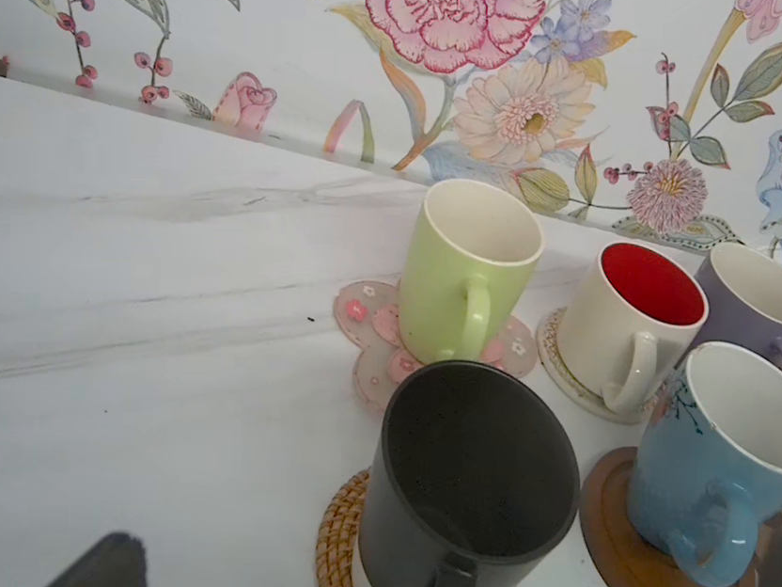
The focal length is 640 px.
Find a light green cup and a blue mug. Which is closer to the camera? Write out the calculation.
Light green cup: at (471, 276), depth ≈ 37.8 cm
Blue mug: at (734, 448), depth ≈ 31.3 cm
Comparison: 31.3 < 37.8
Answer: blue mug
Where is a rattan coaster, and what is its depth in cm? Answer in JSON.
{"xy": [339, 526], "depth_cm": 33.2}
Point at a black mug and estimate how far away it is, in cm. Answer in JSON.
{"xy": [471, 424], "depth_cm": 31.1}
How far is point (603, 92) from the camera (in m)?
0.63
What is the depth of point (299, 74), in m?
0.60
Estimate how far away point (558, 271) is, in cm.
57.8
